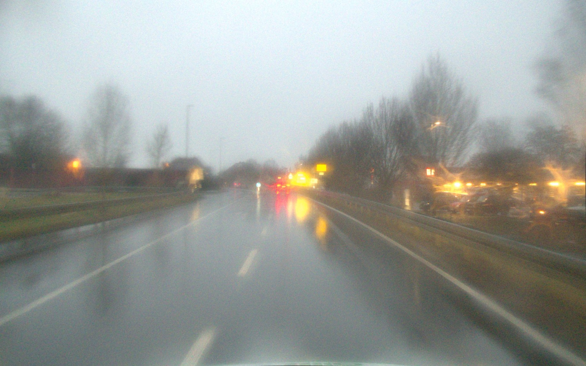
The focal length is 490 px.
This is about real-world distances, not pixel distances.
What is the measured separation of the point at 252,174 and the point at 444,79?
48.5 metres

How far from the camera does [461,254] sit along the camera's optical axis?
10299mm

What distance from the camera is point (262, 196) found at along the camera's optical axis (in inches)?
2738

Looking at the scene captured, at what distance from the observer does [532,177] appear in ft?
40.3

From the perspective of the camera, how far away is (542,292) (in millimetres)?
7011

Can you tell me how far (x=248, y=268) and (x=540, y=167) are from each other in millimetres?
7908

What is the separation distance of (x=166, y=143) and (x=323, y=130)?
593 inches

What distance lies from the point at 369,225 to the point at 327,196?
31.5m

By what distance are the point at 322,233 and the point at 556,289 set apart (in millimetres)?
41597

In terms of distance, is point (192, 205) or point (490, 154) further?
point (192, 205)

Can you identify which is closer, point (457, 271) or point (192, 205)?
point (457, 271)

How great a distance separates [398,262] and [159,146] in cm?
3587

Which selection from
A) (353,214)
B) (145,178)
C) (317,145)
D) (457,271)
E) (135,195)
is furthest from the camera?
(145,178)

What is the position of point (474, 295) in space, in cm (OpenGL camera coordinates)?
(250, -156, -697)

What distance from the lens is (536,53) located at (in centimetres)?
1062

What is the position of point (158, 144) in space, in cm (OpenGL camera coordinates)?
(-1292, 312, -4575)

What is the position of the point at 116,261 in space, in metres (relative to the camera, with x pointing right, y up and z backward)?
(-3.38, -1.45, -9.18)

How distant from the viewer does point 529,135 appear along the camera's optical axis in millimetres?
11115

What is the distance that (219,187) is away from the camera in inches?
3048

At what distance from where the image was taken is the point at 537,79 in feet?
34.9

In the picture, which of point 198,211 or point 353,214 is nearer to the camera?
point 353,214

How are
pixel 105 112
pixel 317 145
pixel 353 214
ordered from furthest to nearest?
pixel 317 145 > pixel 105 112 > pixel 353 214

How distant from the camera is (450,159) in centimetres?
2240
